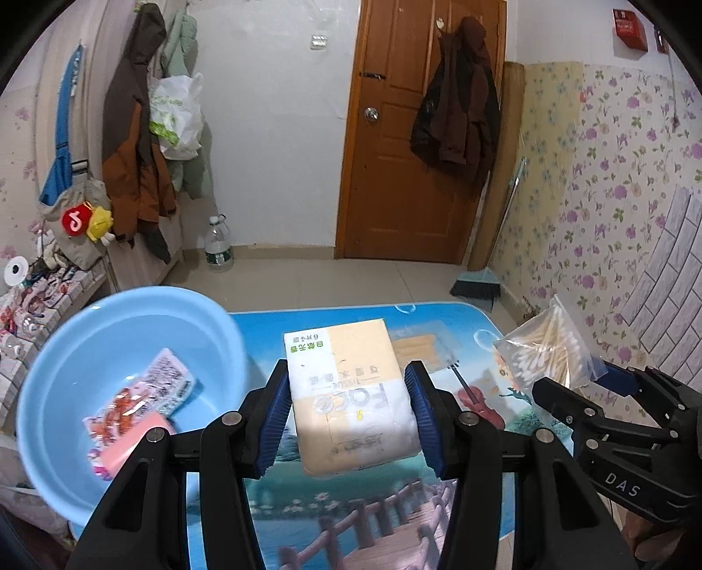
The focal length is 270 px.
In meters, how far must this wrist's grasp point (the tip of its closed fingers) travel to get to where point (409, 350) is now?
0.201

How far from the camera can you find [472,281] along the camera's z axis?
132.9cm

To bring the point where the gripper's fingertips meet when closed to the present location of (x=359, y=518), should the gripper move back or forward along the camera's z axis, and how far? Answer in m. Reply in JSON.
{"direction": "forward", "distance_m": 0.027}

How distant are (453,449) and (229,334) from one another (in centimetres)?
17.9

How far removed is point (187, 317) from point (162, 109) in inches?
36.78

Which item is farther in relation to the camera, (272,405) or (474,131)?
(474,131)

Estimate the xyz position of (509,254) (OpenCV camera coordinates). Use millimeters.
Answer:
(900, -240, 1319)

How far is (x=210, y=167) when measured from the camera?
1171mm

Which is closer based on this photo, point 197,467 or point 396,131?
point 197,467

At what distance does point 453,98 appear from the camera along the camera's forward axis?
952mm

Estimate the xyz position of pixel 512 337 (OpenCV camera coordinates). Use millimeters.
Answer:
(108, 27, 155)

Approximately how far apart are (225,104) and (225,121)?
0.314 ft

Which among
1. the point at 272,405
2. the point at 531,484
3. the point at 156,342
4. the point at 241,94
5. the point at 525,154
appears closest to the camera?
the point at 531,484

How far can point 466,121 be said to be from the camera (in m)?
1.000

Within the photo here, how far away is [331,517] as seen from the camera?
158mm

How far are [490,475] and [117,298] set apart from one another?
0.328 meters

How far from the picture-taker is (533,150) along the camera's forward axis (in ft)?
3.316

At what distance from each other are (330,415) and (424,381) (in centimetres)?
3.6

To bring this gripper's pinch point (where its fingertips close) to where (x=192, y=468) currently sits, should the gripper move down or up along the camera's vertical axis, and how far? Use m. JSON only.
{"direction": "down", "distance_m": 0.017}

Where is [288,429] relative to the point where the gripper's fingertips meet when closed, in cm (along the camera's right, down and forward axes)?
(-5.6, 8.6, 9.3)

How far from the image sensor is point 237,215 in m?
1.361

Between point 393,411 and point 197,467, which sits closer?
point 197,467

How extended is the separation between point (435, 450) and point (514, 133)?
1635mm

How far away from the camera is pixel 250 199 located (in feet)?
4.348

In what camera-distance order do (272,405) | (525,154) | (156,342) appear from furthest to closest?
(525,154), (156,342), (272,405)

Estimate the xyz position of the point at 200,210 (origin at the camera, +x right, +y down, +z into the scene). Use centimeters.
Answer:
(-84.0, -49.1, 129.7)

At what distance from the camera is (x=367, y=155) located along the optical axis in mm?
1258
